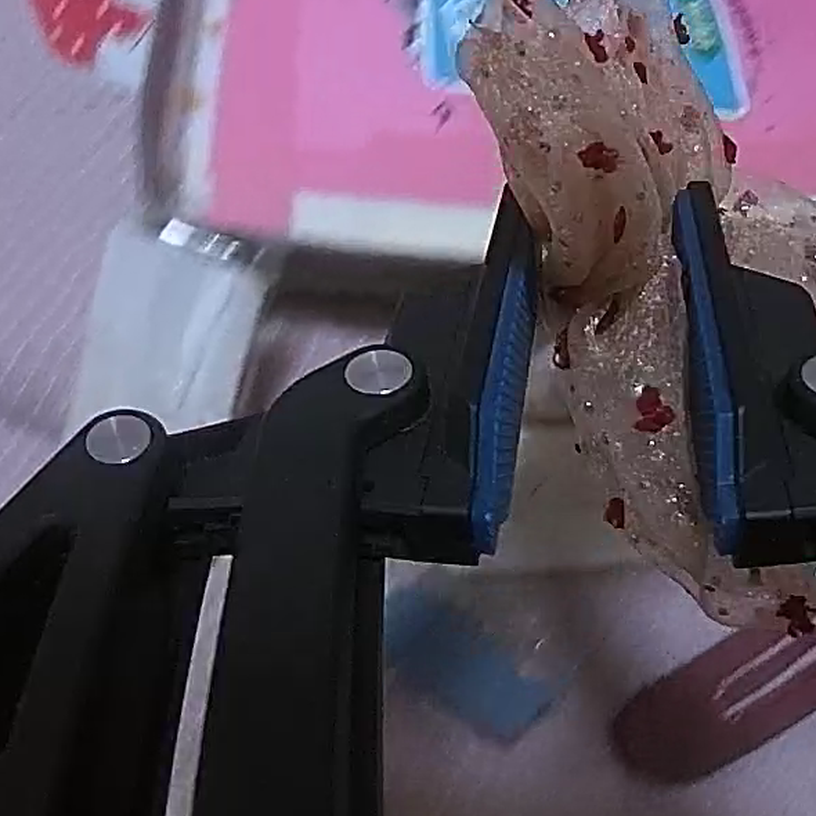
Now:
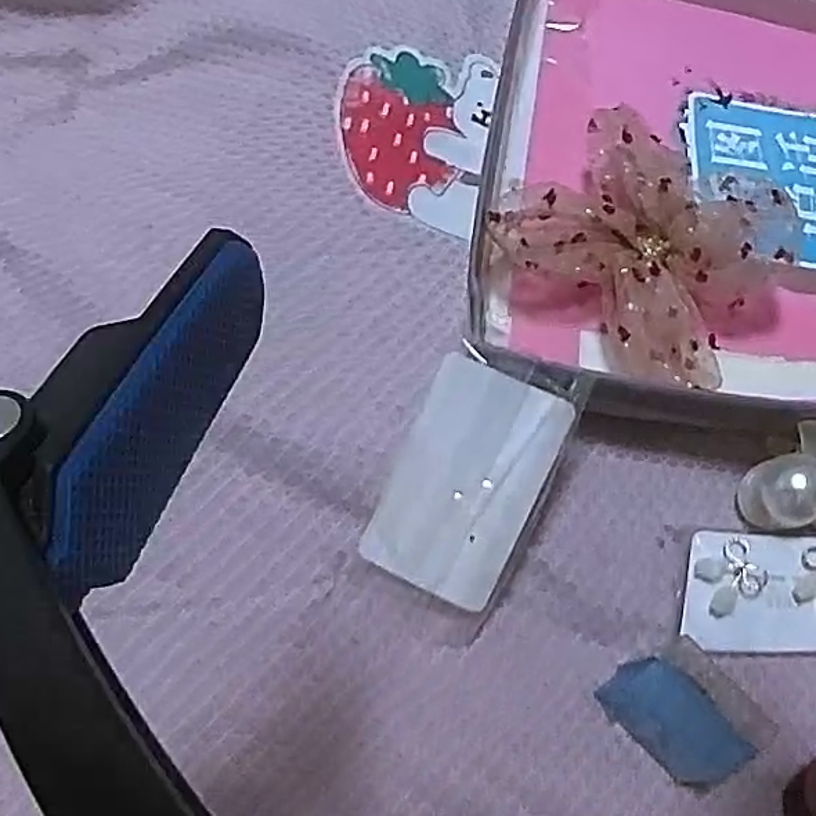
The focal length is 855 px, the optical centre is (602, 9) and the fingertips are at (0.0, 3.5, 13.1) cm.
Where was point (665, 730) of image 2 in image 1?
[447, 673]
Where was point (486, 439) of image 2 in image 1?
[168, 326]
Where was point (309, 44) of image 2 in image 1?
out of view
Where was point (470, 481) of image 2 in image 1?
[160, 379]
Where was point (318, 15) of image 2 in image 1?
out of view
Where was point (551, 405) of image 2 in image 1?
[233, 280]
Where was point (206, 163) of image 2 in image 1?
out of view
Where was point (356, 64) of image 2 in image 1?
out of view
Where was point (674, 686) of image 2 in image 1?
[444, 622]
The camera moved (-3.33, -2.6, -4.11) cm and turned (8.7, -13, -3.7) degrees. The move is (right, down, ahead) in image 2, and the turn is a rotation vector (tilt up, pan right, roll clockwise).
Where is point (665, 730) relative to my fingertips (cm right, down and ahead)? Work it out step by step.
In image 1: (447, 673)
Lens distortion: too large to triangulate
Estimated depth ≈ 16.6 cm
Right of the camera ≈ 1.7 cm
Down from the camera ≈ 19.2 cm
From the fingertips = (right, down, depth) - fingertips = (1.7, 19.2, 16.6) - (0.0, 3.5, 13.1) = (1.7, 15.7, 3.5) cm
Between the fingers? no
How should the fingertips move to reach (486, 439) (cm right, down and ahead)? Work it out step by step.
In image 1: (168, 326)
Lens distortion: too large to triangulate
Estimated depth ≈ 21.4 cm
Right of the camera ≈ -3.2 cm
Down from the camera ≈ 11.9 cm
From the fingertips = (right, down, depth) - fingertips = (-3.2, 11.9, 21.4) - (0.0, 3.5, 13.1) = (-3.2, 8.4, 8.3) cm
Between the fingers? no
